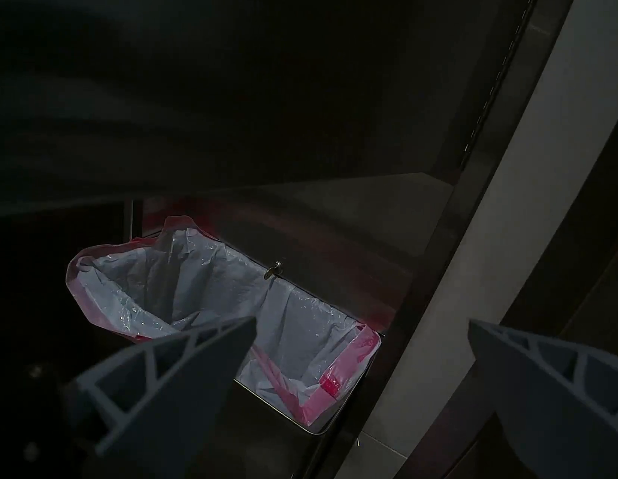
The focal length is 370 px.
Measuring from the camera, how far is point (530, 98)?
10.15 inches

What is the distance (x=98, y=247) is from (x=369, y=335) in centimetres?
38.1

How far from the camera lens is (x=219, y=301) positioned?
62.9 centimetres

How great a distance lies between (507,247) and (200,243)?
0.47 m

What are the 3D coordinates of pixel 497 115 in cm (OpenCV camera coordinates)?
(15.4, -10.2, 27.4)

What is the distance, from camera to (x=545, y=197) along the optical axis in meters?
0.27

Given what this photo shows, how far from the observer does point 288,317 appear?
56.2 cm

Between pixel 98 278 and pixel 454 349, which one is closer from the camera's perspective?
pixel 454 349

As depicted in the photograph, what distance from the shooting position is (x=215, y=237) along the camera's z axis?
0.61m

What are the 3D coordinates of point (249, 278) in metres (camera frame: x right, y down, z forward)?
(-0.096, 0.062, 0.590)

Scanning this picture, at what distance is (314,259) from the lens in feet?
1.71

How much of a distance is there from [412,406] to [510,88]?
36.1cm

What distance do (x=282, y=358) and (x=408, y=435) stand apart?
222 mm

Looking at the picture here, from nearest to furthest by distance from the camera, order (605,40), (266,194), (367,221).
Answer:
(605,40) → (367,221) → (266,194)

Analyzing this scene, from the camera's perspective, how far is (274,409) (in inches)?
15.32

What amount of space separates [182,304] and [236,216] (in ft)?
0.64

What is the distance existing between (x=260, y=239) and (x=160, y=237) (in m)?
0.16

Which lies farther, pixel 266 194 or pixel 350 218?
pixel 266 194

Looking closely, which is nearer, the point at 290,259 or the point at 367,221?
the point at 367,221

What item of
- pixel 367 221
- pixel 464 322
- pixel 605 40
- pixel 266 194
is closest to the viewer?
pixel 605 40

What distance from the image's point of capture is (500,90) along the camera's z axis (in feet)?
0.87

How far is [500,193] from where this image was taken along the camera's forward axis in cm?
29.3

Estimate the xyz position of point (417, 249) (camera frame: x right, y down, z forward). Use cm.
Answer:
(12.8, 1.3, 42.9)
